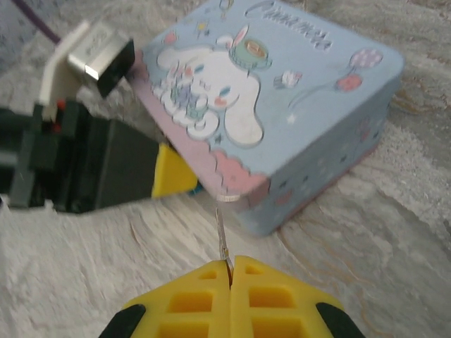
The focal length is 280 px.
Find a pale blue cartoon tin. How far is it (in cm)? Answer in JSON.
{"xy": [270, 96], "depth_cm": 16.2}
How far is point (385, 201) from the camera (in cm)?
18.7
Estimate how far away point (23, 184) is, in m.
0.141
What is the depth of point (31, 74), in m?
0.475
